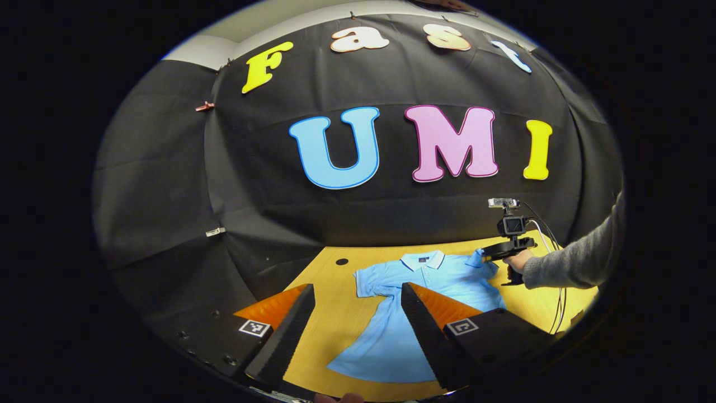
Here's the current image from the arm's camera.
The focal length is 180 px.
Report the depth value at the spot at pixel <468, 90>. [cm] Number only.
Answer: 43.3
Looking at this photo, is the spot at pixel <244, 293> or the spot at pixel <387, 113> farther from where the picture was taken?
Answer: spot at pixel <244, 293>
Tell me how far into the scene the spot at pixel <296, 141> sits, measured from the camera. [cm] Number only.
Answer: 62.1
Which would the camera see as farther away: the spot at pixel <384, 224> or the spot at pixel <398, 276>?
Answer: spot at pixel <384, 224>
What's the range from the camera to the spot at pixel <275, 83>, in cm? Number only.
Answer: 53.7
